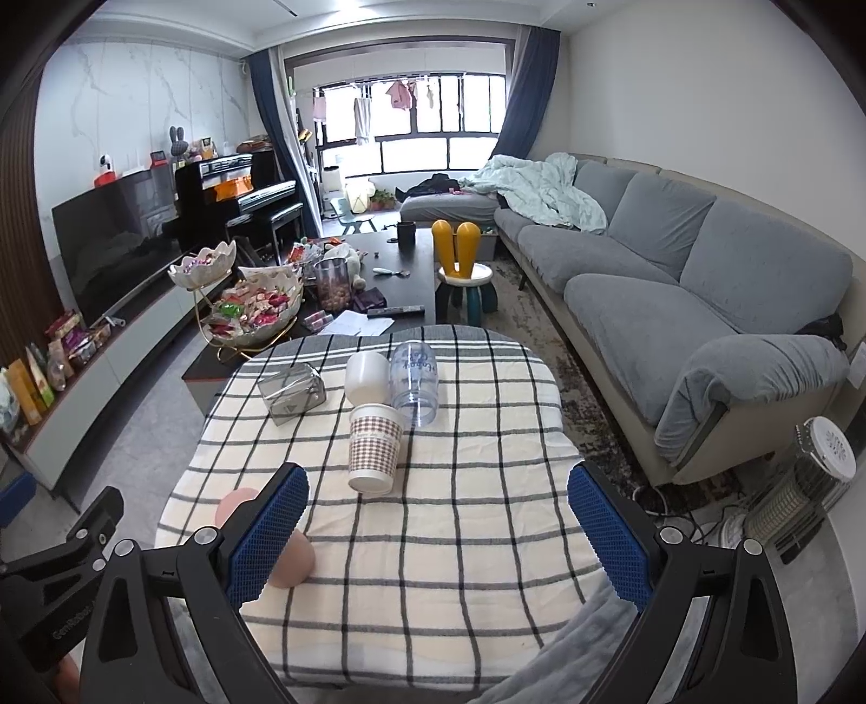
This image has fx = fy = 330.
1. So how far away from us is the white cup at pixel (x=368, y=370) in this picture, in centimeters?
46.7
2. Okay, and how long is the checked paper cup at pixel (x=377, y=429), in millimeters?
106
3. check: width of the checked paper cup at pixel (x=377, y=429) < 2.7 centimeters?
No.
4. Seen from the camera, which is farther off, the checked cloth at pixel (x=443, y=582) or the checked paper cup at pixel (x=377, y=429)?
checked paper cup
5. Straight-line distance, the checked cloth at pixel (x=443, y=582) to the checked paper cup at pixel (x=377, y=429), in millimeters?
186
